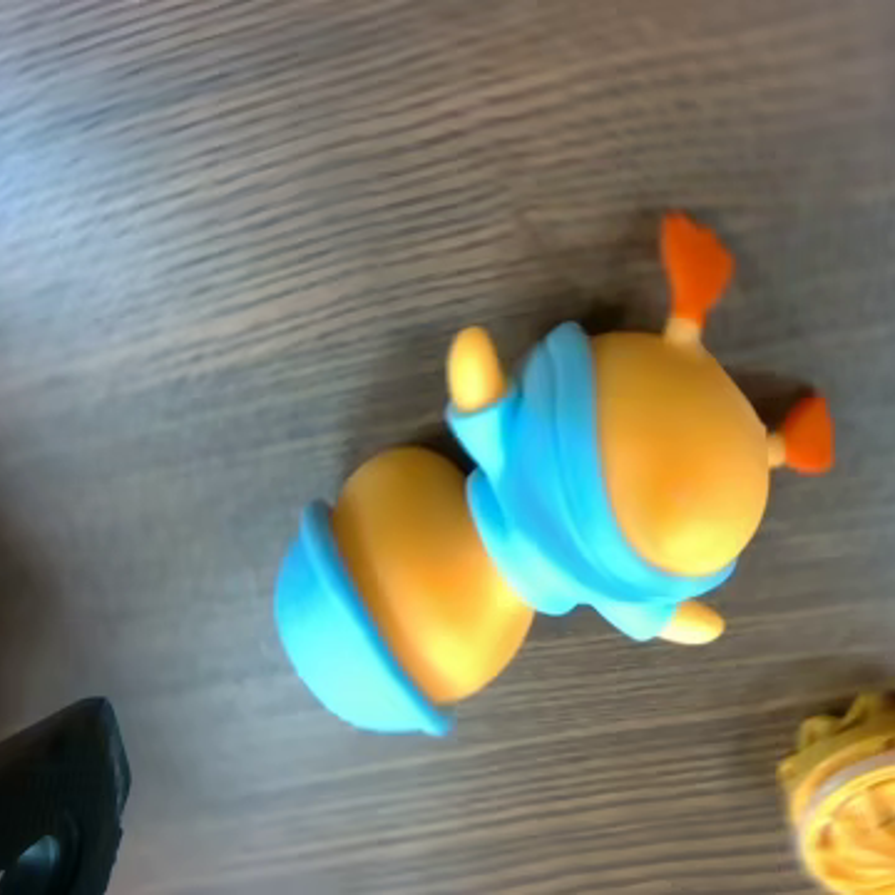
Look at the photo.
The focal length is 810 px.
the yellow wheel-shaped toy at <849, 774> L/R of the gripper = right
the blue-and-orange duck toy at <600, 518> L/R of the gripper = right
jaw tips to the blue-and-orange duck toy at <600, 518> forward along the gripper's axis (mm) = 44
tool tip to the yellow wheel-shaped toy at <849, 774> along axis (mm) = 68
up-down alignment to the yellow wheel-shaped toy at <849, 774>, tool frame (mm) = down: 77
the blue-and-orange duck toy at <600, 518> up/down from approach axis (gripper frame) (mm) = up: 5
